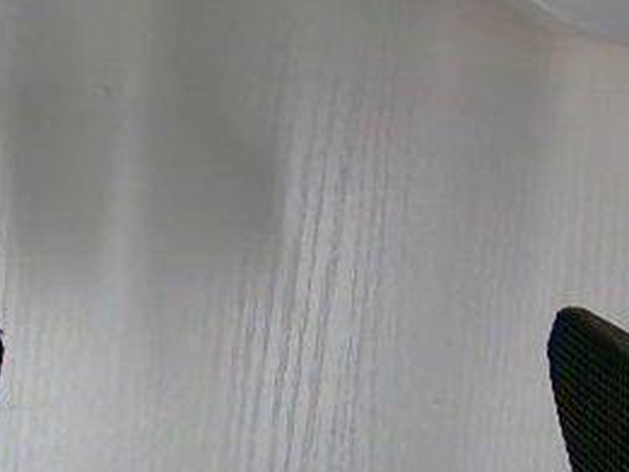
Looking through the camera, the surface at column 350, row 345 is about 0.28 m away.
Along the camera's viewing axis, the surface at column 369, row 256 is 0.28 m out.
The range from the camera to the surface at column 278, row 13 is 0.26 m.
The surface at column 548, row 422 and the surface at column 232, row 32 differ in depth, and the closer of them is the surface at column 232, row 32.
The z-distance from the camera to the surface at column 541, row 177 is 0.28 m.
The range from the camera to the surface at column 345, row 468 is 0.29 m.
